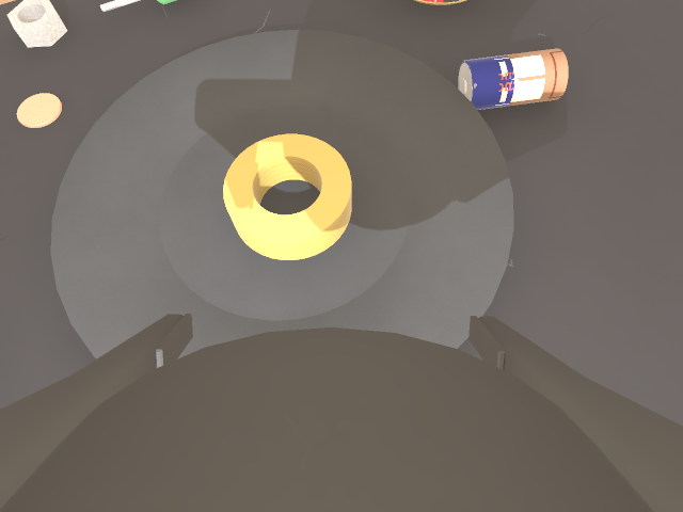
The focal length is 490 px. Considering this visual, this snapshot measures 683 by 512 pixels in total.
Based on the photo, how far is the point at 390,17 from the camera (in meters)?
0.30

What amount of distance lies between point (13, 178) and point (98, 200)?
6.1cm

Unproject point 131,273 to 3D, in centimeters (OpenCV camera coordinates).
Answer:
(-9.5, 0.8, 22.3)

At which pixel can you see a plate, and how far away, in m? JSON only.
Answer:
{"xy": [183, 238], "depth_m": 0.237}

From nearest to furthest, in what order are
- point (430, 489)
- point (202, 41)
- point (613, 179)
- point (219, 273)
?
1. point (430, 489)
2. point (219, 273)
3. point (613, 179)
4. point (202, 41)

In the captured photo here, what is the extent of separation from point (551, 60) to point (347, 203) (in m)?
0.13

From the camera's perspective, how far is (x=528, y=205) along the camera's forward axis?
244mm

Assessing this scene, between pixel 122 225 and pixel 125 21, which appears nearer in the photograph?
pixel 122 225

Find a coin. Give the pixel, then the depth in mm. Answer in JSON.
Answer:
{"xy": [40, 110], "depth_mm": 278}

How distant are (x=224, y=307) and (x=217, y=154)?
0.283ft

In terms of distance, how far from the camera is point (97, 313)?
0.21 meters

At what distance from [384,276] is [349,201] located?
1.50 inches

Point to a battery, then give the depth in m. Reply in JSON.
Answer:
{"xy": [513, 78], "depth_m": 0.250}

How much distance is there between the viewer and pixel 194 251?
0.23m

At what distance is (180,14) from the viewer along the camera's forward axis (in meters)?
0.31

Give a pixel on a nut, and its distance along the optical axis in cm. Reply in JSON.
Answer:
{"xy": [40, 29], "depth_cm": 29.1}

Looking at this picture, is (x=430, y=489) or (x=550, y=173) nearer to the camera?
(x=430, y=489)

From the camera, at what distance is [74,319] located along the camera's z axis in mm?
209

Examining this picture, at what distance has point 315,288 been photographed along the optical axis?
224 mm

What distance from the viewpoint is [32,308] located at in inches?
8.96

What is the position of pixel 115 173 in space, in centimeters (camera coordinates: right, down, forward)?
(-11.3, -4.1, 24.6)
